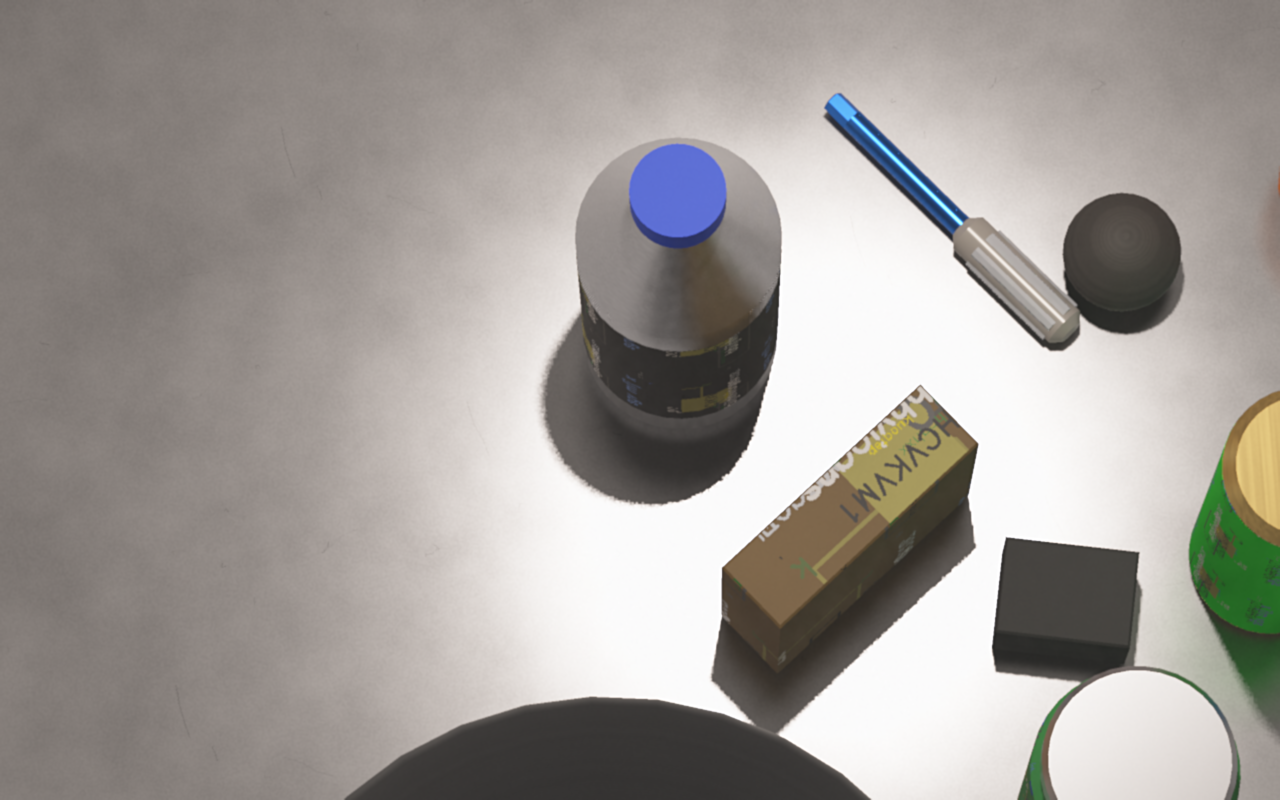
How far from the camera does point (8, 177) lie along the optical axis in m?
1.893

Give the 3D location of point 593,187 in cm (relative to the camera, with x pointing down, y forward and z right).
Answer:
(-6.7, 176.0, -1.5)

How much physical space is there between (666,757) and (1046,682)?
5.14 inches

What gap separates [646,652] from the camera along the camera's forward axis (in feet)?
6.069

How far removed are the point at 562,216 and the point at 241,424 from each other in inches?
5.12

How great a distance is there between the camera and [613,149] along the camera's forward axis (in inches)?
74.51

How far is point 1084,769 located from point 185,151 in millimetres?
395

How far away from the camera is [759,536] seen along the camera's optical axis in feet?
5.846

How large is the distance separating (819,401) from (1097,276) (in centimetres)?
10.4

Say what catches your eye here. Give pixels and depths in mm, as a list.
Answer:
- screwdriver (971, 235): 1868 mm
- box (848, 528): 1782 mm

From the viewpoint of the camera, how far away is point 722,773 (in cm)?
182.2

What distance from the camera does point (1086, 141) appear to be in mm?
1891

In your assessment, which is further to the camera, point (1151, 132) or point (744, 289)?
point (1151, 132)

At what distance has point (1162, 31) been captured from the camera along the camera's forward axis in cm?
190.0

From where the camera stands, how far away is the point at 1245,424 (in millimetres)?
1729

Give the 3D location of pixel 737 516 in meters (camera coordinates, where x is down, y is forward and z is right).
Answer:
(0.039, 1.861, 0.033)
